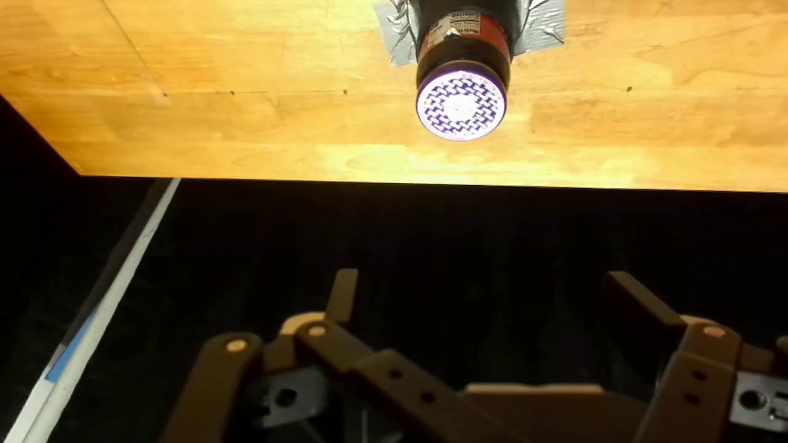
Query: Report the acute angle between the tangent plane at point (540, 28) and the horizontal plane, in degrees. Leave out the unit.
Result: 1
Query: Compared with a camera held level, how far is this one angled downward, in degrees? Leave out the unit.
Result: 35
